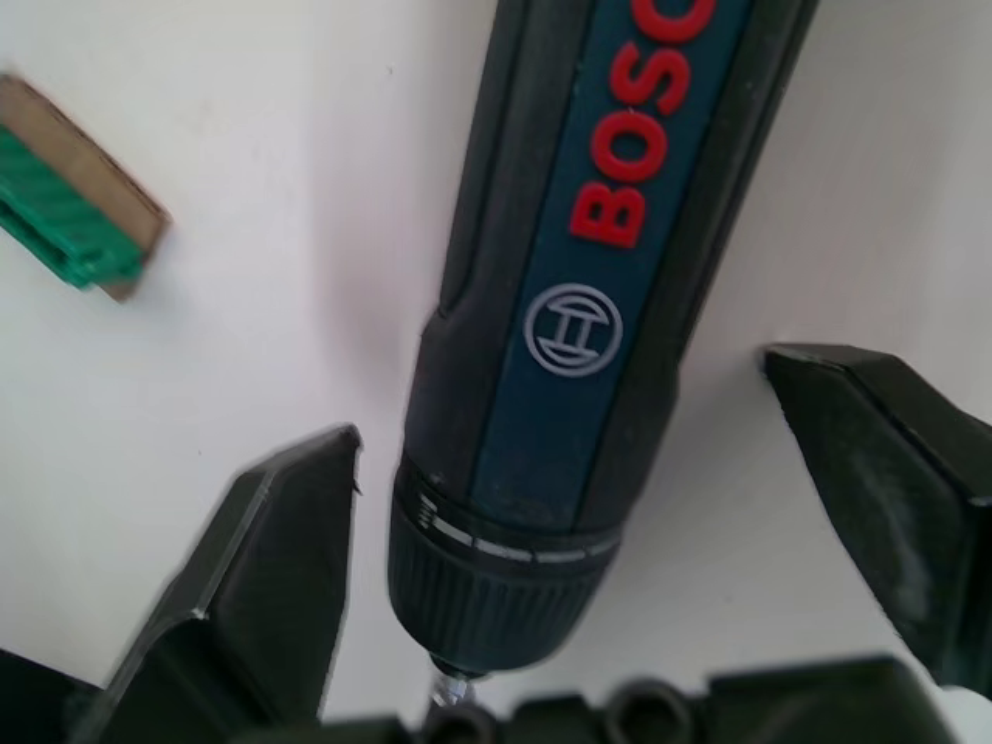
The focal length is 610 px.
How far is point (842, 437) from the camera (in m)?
0.079
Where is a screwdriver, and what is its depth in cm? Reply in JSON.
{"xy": [597, 310], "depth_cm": 7.0}
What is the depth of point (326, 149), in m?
0.100
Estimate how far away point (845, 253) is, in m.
0.087
